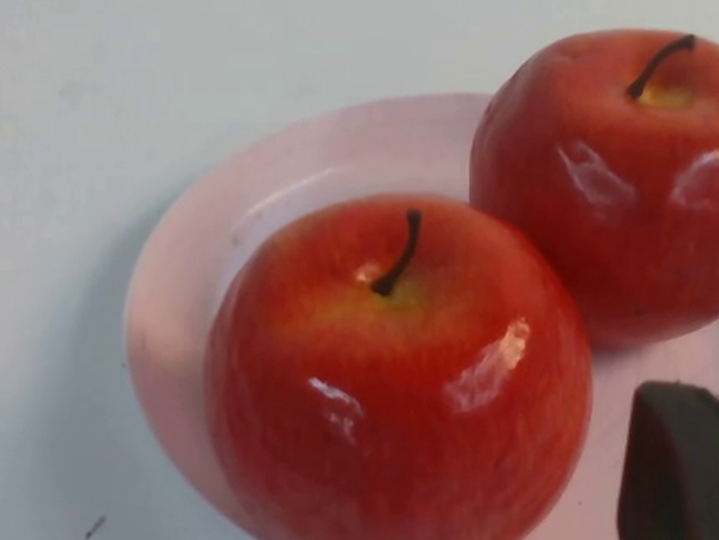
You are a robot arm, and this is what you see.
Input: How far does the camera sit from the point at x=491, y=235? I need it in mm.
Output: 214 mm or so.
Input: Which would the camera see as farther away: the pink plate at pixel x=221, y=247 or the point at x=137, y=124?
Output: The point at x=137, y=124 is the farther one.
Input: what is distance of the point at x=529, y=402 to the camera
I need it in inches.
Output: The point at x=529, y=402 sits about 7.6 in away.
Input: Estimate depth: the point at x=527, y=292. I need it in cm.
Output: 20.3 cm, roughly.
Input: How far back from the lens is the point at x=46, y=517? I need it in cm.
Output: Close to 24.3 cm.
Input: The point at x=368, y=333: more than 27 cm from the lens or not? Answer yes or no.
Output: no
